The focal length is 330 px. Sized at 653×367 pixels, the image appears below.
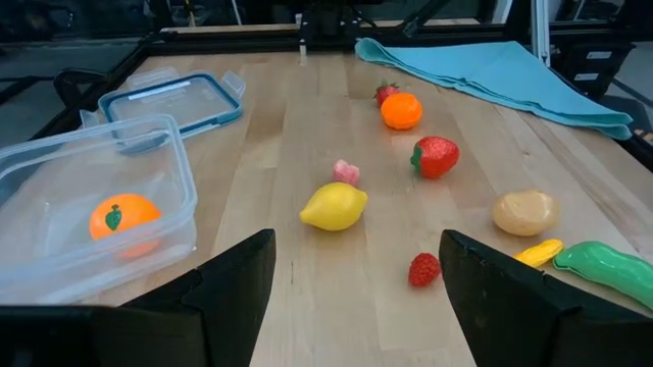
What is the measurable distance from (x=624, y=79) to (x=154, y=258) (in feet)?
11.057

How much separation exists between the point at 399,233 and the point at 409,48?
1.448 ft

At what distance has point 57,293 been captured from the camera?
0.855ft

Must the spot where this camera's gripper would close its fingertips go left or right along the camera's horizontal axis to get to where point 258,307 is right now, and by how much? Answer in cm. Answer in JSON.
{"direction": "left", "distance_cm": 2.9}

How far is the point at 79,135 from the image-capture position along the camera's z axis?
0.318 m

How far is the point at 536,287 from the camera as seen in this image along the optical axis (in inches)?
2.60

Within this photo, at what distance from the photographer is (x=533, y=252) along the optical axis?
0.274 meters

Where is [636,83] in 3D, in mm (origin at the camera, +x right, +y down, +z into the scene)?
(2269, -771, 2424)

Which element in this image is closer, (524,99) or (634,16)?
(524,99)

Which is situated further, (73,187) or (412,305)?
(73,187)

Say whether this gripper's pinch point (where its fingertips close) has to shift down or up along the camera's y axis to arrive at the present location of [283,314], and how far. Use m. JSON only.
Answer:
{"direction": "down", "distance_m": 0.078}

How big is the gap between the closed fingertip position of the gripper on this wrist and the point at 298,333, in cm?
16.1

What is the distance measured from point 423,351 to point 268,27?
74.5cm

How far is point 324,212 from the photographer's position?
29.0 cm

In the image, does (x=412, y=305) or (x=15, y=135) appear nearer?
(x=412, y=305)

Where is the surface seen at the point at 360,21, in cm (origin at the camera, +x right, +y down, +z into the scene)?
(6.5, -34.5, 68.7)

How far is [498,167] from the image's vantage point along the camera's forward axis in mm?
376

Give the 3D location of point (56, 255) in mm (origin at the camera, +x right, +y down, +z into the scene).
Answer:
(-179, 45, 214)

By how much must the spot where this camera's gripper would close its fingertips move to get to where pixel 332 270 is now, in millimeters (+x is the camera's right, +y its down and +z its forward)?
(-8, 52, 170)

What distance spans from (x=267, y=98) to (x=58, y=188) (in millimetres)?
287

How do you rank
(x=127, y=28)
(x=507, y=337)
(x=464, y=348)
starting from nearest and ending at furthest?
1. (x=507, y=337)
2. (x=464, y=348)
3. (x=127, y=28)

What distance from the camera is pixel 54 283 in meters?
0.247

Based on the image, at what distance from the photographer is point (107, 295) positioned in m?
0.266

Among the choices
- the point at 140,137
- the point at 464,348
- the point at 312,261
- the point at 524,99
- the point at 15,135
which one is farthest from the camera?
the point at 15,135

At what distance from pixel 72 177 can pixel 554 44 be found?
0.847m

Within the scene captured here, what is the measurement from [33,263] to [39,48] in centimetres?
402.5

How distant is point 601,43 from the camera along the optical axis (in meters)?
0.645
